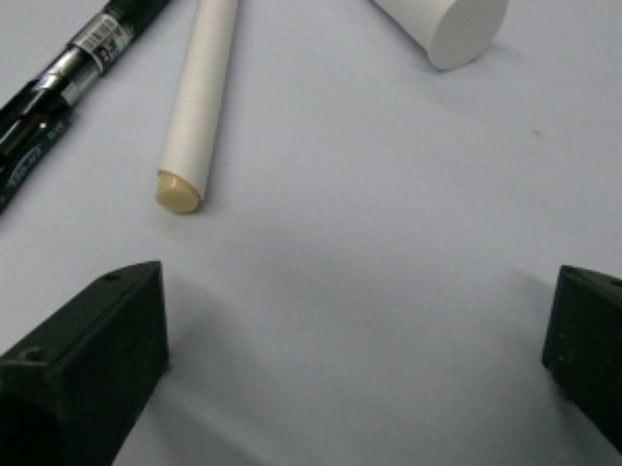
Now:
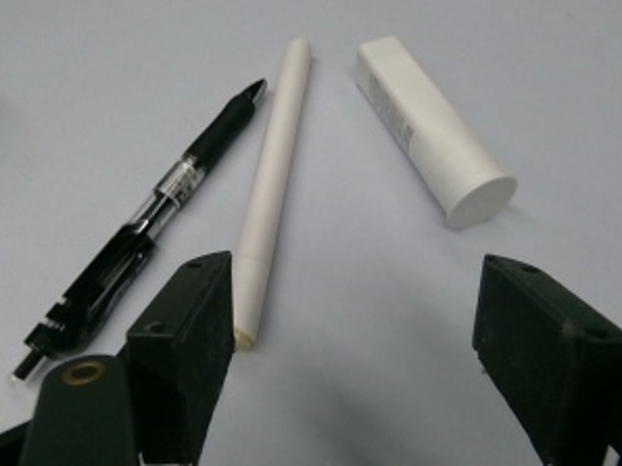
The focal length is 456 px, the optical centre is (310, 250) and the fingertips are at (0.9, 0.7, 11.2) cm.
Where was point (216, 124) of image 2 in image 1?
out of view
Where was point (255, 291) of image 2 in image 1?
[202, 139]
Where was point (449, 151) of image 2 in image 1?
out of view
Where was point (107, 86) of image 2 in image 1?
out of view
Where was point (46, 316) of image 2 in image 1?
out of view
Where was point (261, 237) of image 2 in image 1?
[206, 79]
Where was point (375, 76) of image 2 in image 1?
out of view
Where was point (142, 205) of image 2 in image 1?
[56, 59]
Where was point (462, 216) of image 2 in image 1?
[445, 49]
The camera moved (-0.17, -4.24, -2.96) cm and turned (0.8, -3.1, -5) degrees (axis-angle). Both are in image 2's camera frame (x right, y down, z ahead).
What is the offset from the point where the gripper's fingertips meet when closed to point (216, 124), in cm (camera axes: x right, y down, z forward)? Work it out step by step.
Same point in image 1: out of view, so can't triangulate
Depth ~ 18.5 cm
Right of the camera = (x - centre x) * depth / focal length = (216 - 310) * 18.5 / 456 = -3.8 cm
Down from the camera = (y - centre y) * depth / focal length = (124 - 250) * 18.5 / 456 = -5.1 cm
Offset = (right, down, depth) - fingertips = (-3.8, -5.1, 18.5) - (0.9, 0.7, 11.2) = (-4.7, -5.8, 7.3) cm
Is that point where the fingertips would close? no
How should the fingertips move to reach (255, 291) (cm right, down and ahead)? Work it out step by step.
Same point in image 1: (202, 139)
Lens distortion: small
With the camera's turn undone = (202, 139) rotated by (-0.8, 3.1, 5) degrees = (238, 139)
Disparity in y = 139 - 291 = -152 px
Pixels from centre = 139 - 250 = -111 px
Depth = (focal length * move down - pixels from centre * move ahead) / disparity = (456 * (-4.24) - (-111) * (-2.96)) / (-152) = (-1933.44 - 328.56) / (-152) = -2262 / (-152) = 14.9 cm
Right of the camera = (x - centre x) * depth / focal length = (255 - 310) * 14.9 / 456 = -1.8 cm
Down from the camera = (y - centre y) * depth / focal length = (291 - 250) * 14.9 / 456 = 1.3 cm
Offset = (right, down, depth) - fingertips = (-1.8, 1.3, 14.9) - (0.9, 0.7, 11.2) = (-2.7, 0.6, 3.7) cm
Is that point where the fingertips would close? no
